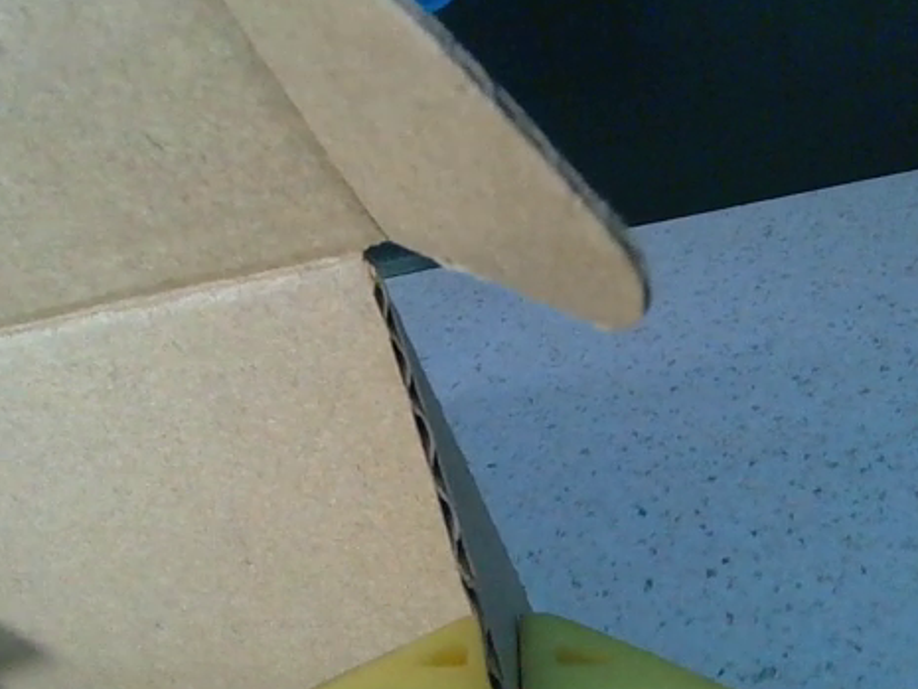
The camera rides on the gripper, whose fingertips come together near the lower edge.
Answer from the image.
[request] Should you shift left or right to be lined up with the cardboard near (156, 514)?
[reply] left
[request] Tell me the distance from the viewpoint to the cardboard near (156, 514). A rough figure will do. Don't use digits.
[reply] four inches
